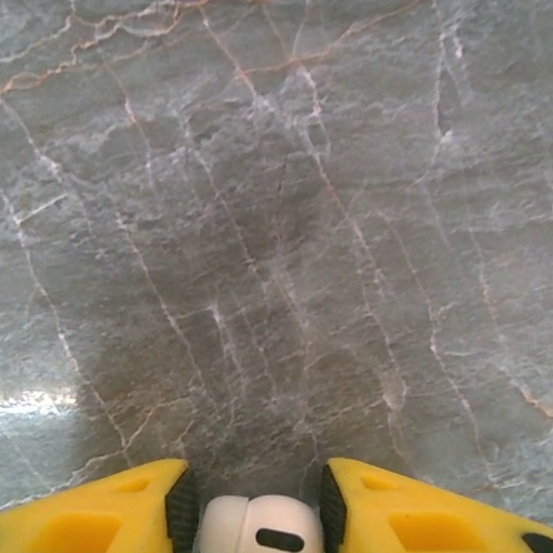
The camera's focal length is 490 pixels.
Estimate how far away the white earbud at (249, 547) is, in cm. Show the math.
Actual size ≈ 2.1 cm
Edge pixels: (200, 547), (322, 547)
Apparent size = 322 - 200 = 122 px
Distance from the camera = focal length · actual size / apparent size = 490 · 2.1 / 122 = 8.4 cm
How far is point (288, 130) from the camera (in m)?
0.079
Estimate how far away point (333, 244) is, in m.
0.083
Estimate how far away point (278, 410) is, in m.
0.089
